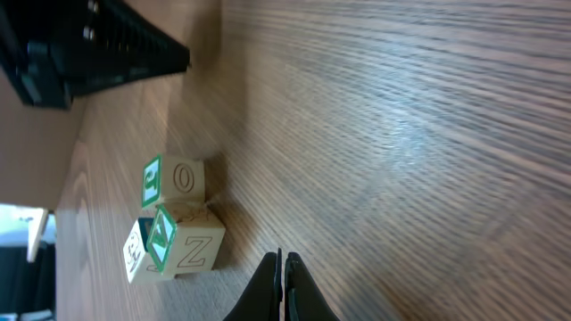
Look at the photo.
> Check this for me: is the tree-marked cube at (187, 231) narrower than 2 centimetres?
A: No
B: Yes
A: No
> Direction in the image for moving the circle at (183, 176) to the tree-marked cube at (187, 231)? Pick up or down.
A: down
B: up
A: down
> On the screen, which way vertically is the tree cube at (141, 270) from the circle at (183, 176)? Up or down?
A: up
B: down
B: down
